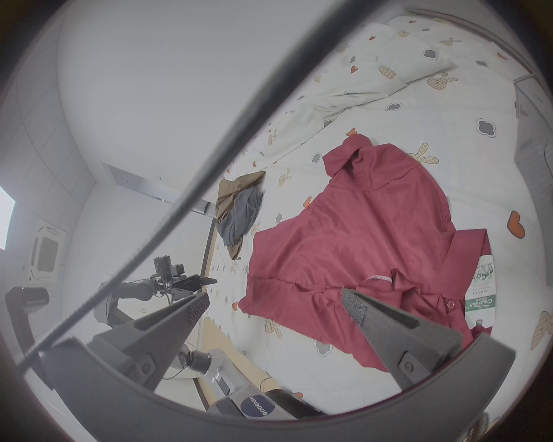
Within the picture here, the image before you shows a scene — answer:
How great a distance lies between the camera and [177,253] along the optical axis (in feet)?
9.118

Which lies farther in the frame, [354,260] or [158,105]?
[158,105]

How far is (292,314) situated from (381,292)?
0.226 m

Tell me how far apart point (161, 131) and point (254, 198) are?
134.4cm

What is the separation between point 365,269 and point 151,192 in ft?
13.172

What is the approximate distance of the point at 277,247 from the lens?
47.3 cm

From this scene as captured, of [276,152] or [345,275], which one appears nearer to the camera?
[345,275]

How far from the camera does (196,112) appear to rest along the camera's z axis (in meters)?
0.937

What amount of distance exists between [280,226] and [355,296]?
0.416 m

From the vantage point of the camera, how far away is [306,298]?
12.05 inches

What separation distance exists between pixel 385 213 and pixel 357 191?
0.260ft

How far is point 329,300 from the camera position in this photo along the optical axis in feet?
0.856

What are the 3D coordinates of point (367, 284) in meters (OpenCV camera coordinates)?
(0.153, 0.105, 0.215)

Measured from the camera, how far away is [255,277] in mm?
520

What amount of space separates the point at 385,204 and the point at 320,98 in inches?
17.26

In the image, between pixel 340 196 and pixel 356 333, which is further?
pixel 340 196

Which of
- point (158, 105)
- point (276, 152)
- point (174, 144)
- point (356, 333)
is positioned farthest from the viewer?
point (174, 144)

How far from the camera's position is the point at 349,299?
0.274 ft

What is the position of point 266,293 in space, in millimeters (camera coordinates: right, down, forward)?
(-30, 225, 438)

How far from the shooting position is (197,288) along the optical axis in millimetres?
407

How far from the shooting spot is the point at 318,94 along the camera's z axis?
42.8 centimetres

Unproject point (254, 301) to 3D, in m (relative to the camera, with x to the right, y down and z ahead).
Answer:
(-0.072, 0.268, 0.464)

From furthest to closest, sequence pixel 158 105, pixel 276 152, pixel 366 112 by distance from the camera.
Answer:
pixel 158 105, pixel 276 152, pixel 366 112
